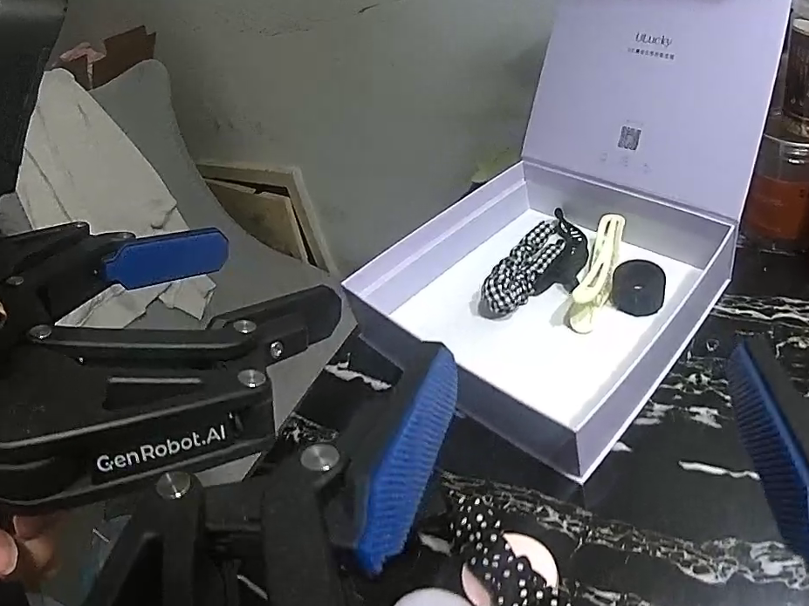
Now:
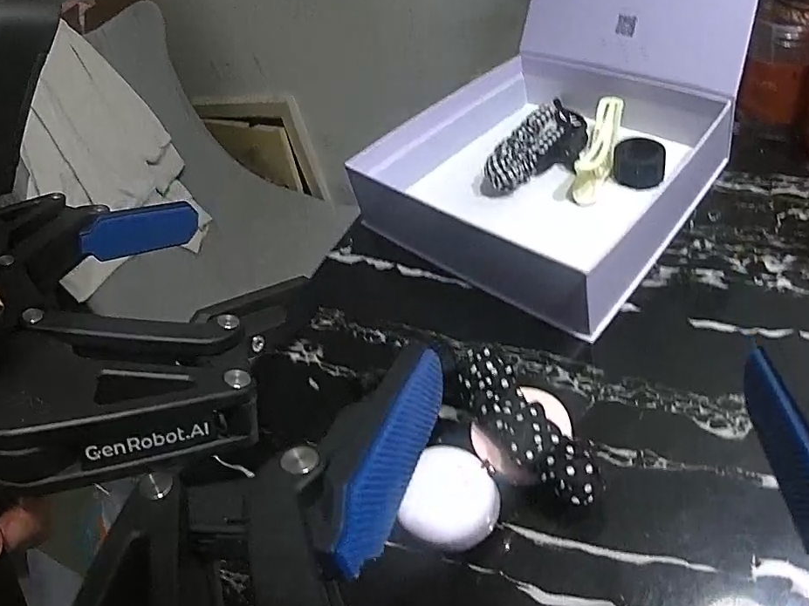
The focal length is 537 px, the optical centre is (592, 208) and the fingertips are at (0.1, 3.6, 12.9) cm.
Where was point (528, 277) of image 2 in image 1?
[520, 423]
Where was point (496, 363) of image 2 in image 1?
[485, 515]
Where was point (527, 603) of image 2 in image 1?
out of view
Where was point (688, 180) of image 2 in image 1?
[686, 313]
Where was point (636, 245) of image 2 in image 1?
[630, 385]
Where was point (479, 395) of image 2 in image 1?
[469, 546]
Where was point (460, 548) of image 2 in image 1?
out of view
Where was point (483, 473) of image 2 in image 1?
out of view
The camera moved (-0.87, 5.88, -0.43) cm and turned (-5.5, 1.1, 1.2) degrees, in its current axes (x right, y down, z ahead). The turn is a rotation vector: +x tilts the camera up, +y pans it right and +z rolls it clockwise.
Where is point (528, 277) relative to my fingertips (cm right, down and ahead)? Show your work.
Match in image 1: (520, 423)
Lens distortion: too large to triangulate
Depth ≈ 31.6 cm
Right of the camera = (x − centre x) × depth / focal length = (528 − 592) × 31.6 / 537 = -3.8 cm
Down from the camera = (y − centre y) × depth / focal length = (277 − 208) × 31.6 / 537 = 4.1 cm
Offset = (right, down, depth) − fingertips = (-3.8, 4.1, 31.6) − (0.1, 3.6, 12.9) = (-3.9, 0.5, 18.7) cm
Would closing now pinch that exact spot? no
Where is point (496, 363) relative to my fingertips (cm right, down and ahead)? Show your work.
Match in image 1: (485, 515)
Lens distortion: too large to triangulate
Depth ≈ 26.0 cm
Right of the camera ≈ -4.9 cm
Down from the camera ≈ 7.8 cm
Offset = (right, down, depth) − fingertips = (-4.9, 7.8, 26.0) − (0.1, 3.6, 12.9) = (-5.0, 4.2, 13.1) cm
Would closing now pinch that exact spot? no
